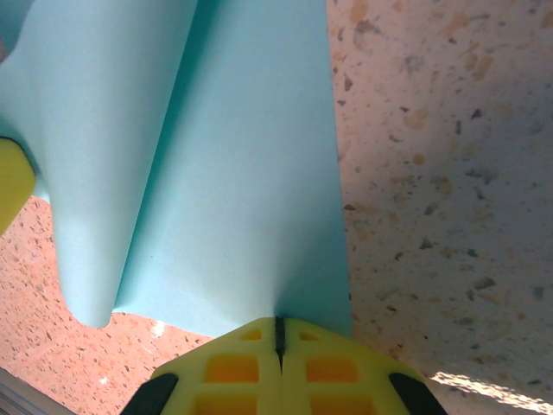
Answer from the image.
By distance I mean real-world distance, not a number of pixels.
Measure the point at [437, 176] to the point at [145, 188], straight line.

I get 2.9 inches.

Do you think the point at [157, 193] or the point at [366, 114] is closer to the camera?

That's the point at [366, 114].

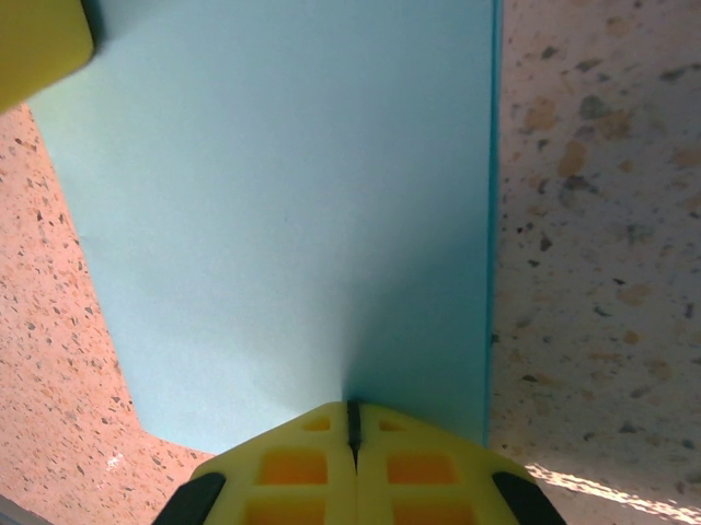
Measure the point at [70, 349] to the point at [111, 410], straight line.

I get 1.0 inches.

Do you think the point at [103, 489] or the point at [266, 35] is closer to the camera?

That's the point at [266, 35].

